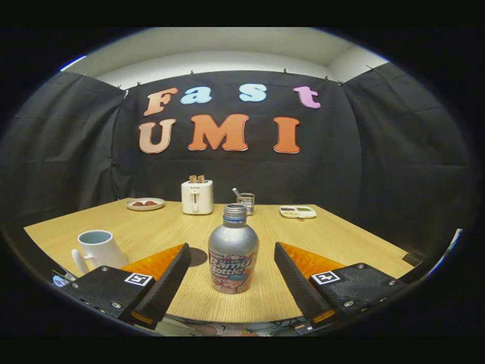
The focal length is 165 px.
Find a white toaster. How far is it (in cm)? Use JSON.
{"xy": [197, 196], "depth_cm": 61.9}
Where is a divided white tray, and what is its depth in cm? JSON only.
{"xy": [298, 212], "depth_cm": 60.6}
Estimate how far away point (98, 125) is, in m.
0.736
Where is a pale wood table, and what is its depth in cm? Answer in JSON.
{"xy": [329, 237], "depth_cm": 38.0}
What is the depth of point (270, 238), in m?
0.417
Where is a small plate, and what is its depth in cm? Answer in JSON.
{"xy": [145, 203], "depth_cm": 73.1}
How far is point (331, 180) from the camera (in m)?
0.809
